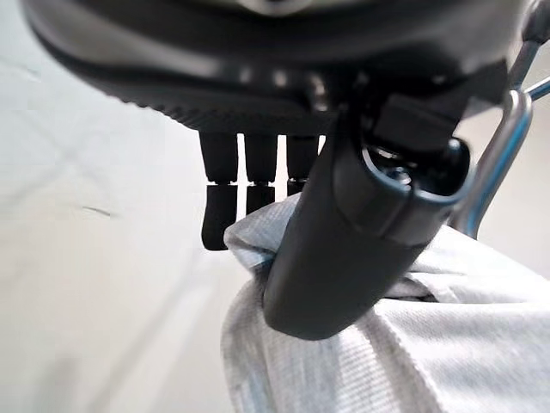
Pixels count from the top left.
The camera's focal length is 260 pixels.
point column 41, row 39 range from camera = 49mm
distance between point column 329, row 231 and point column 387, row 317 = 62mm
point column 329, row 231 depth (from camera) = 64mm
